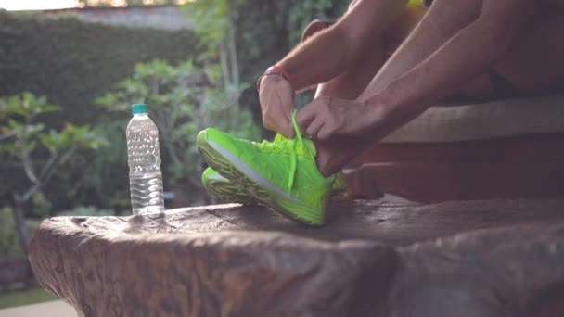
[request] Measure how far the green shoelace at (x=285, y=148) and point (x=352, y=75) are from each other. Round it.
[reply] 0.4 metres
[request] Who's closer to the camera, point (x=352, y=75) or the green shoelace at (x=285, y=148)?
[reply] the green shoelace at (x=285, y=148)
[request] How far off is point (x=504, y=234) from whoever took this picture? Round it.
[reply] 1.1 metres
